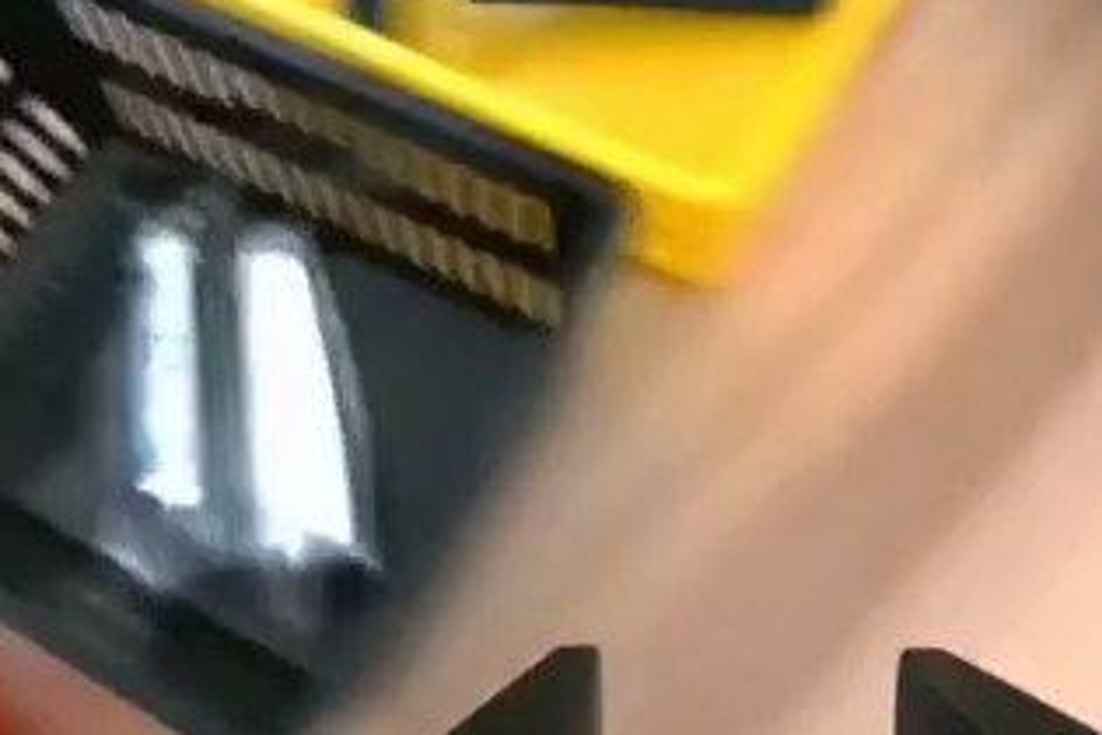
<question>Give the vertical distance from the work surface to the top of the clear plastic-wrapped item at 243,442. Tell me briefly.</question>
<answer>Its top is 0.7 in up.</answer>
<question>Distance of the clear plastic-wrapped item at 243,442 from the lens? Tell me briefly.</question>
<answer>8.9 in, roughly.</answer>
